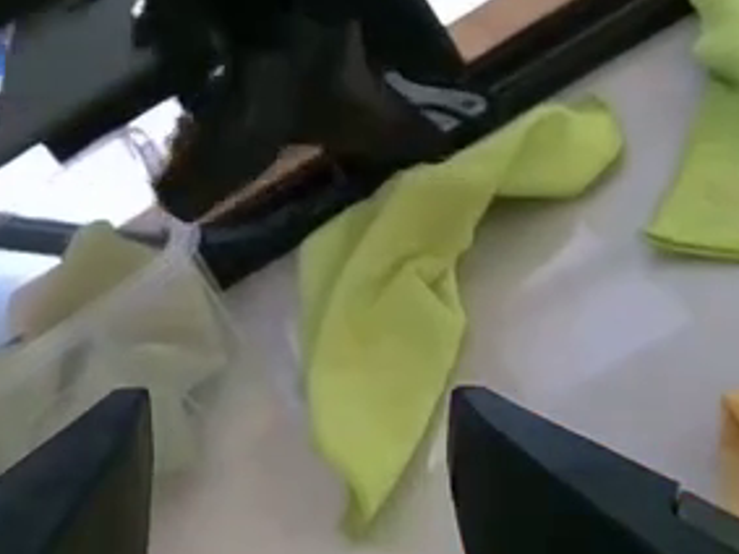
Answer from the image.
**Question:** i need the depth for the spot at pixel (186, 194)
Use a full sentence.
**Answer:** From the lens, the spot at pixel (186, 194) is about 0.245m away.

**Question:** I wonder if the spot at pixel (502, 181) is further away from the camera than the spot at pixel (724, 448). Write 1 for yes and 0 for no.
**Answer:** 1

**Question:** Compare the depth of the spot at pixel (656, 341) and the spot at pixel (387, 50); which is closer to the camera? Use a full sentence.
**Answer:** Of the two, the spot at pixel (656, 341) and the spot at pixel (387, 50), the one nearest the camera is the spot at pixel (387, 50).

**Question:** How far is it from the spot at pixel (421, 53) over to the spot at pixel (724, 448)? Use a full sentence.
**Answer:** A straight line from the spot at pixel (421, 53) to the spot at pixel (724, 448) would be 0.217m long.

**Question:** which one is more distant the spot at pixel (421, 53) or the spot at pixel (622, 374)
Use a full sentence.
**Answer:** Comparing the spot at pixel (622, 374) and the spot at pixel (421, 53), the more distant object is the spot at pixel (622, 374).

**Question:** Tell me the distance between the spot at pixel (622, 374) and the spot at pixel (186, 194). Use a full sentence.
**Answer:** The 3D distance between the spot at pixel (622, 374) and the spot at pixel (186, 194) comes to 0.284m.

